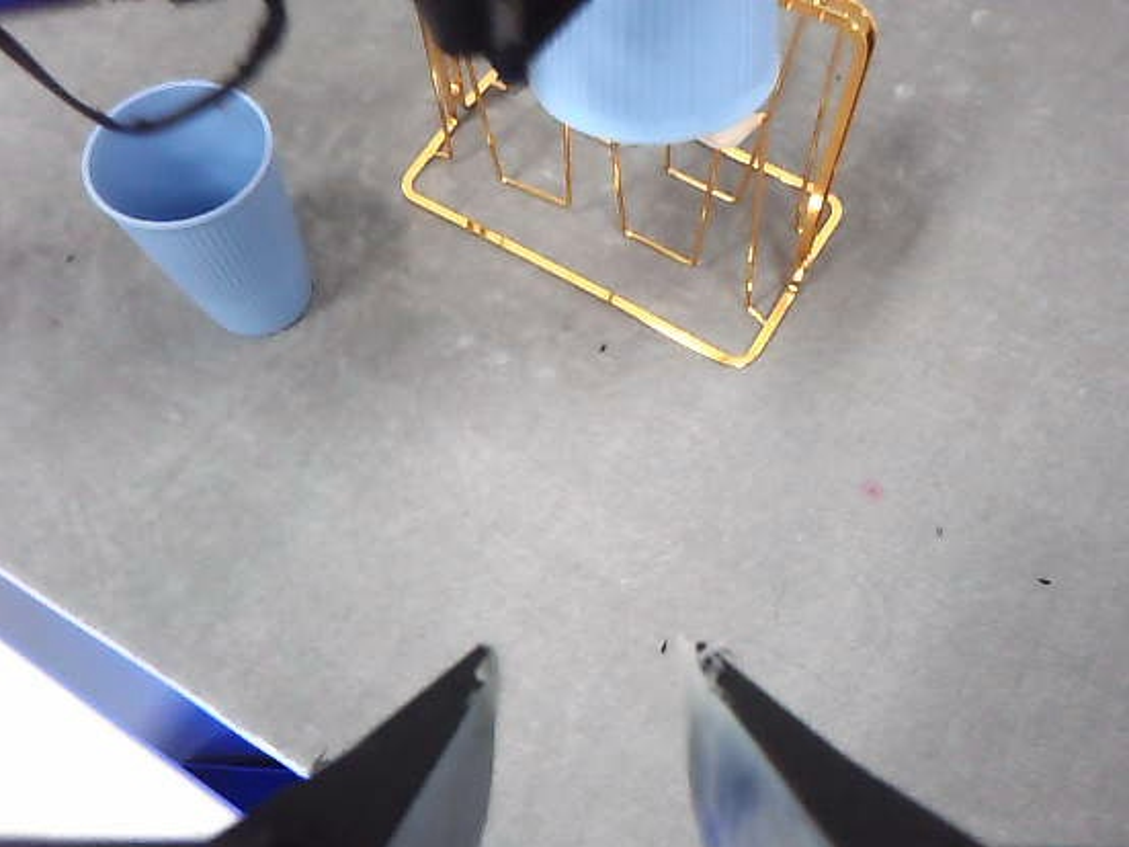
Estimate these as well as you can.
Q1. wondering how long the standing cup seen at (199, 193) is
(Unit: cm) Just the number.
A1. 9.9

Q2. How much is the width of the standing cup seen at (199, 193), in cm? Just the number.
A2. 7.0

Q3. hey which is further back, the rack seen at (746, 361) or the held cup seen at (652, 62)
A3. rack

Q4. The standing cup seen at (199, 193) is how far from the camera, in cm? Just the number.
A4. 46.3

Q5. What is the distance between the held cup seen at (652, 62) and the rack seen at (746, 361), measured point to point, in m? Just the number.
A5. 0.207

